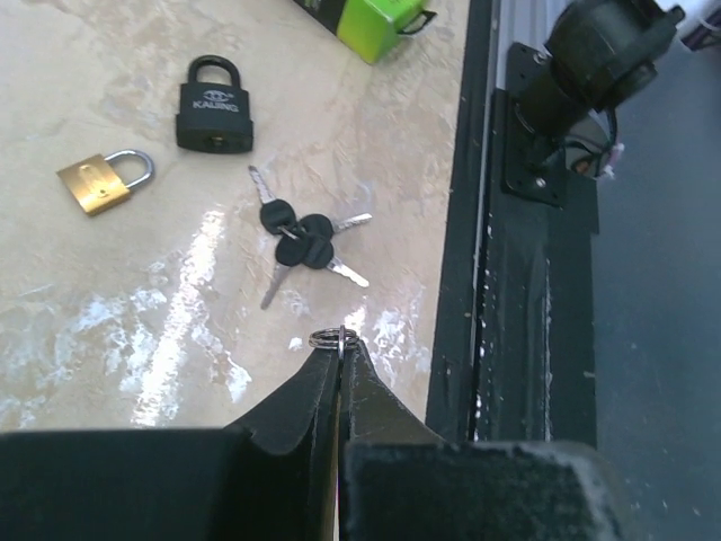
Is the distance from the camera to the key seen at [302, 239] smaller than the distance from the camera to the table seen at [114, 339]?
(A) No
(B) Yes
A
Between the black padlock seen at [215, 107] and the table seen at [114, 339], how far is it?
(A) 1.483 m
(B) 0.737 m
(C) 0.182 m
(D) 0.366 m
C
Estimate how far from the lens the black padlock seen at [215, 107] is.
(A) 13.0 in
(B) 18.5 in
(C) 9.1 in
A
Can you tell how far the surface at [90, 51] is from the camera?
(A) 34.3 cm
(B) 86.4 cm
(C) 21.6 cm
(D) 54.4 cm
A
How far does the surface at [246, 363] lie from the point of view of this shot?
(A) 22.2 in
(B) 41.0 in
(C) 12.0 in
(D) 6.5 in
C
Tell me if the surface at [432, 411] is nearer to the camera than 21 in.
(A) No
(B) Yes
B
